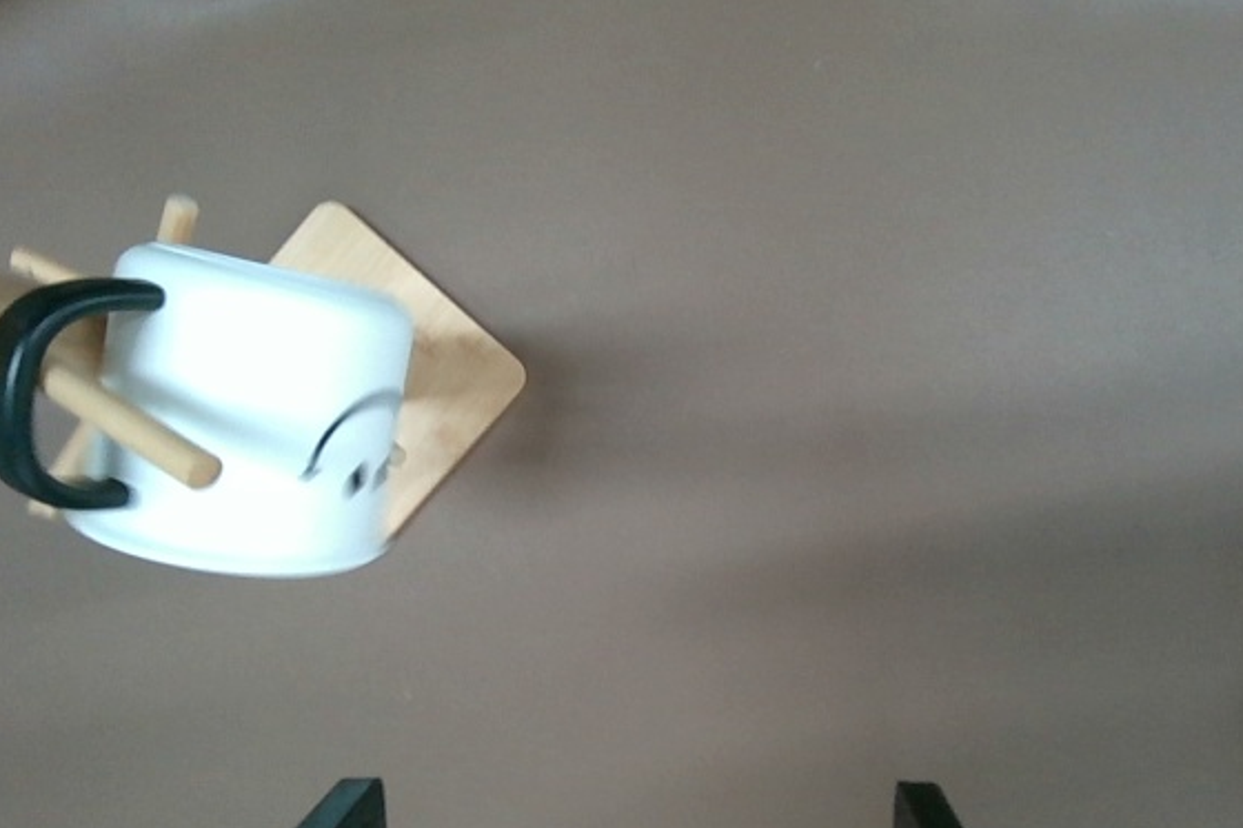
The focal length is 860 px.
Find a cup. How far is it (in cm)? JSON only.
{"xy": [276, 365], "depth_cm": 24.4}
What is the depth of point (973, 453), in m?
0.550
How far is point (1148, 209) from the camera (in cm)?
54.1
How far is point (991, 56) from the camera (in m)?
0.530
